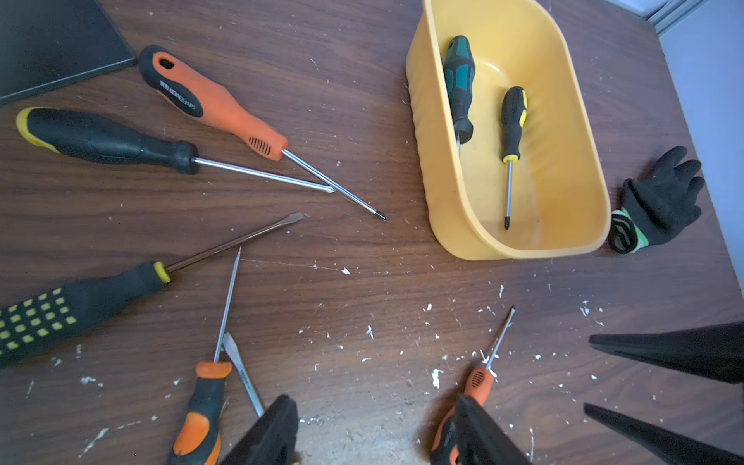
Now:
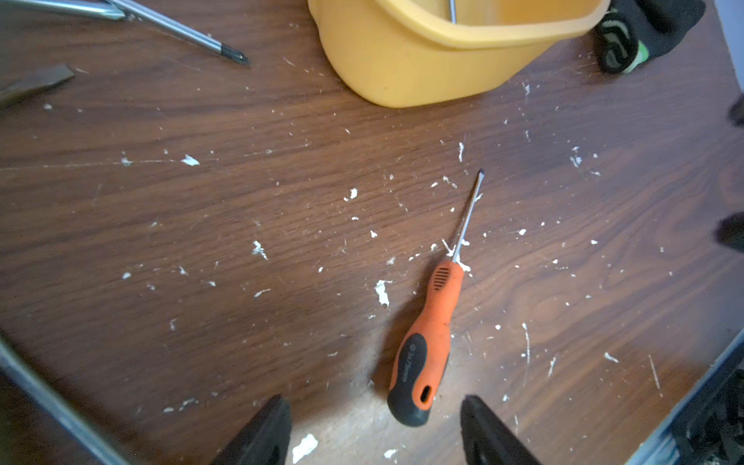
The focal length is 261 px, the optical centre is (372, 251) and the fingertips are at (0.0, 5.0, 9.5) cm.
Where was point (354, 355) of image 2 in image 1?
[411, 417]
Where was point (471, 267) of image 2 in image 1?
[497, 375]
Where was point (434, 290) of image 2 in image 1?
[471, 386]
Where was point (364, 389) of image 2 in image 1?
[413, 444]
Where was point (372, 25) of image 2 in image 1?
[459, 224]
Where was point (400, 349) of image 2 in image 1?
[443, 422]
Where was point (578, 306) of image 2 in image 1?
[576, 427]
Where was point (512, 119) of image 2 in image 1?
[539, 274]
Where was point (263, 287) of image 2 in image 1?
[367, 356]
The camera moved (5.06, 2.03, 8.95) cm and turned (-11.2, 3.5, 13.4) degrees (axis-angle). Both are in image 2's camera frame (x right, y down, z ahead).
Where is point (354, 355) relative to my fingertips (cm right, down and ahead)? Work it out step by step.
Match in image 1: (411, 417)
Lens distortion: small
With the camera's turn undone = (411, 417) rotated by (11.2, -3.5, -13.4) degrees = (420, 342)
Shift in x = 420 - 354 = 66 px
Pixels from centre = 420 - 372 = 48 px
Depth = (focal length * move right - pixels from centre * move ahead) / shift = (261 * 5.06 - 48 * 8.95) / 66 = (1320.66 - 429.6) / 66 = 891.06 / 66 = 13.5 cm
Right of the camera ≈ -0.9 cm
Down from the camera ≈ 5.0 cm
Offset = (right, down, depth) - fingertips = (-0.9, 5.0, 13.5) - (0.0, 5.0, 9.5) = (-0.9, 0.0, 4.0) cm
Between the fingers? no
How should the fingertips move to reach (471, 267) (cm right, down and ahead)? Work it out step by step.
Match in image 1: (497, 375)
Lens distortion: small, but non-square pixels can throw off triangulation
Depth ≈ 17.4 cm
Right of the camera = (x - centre x) * depth / focal length = (471 - 372) * 17.4 / 261 = 6.6 cm
Down from the camera = (y - centre y) * depth / focal length = (267 - 251) * 17.4 / 261 = 1.1 cm
Offset = (right, down, depth) - fingertips = (6.6, 1.1, 17.4) - (0.0, 5.0, 9.5) = (6.6, -3.9, 7.9) cm
Between the fingers? no
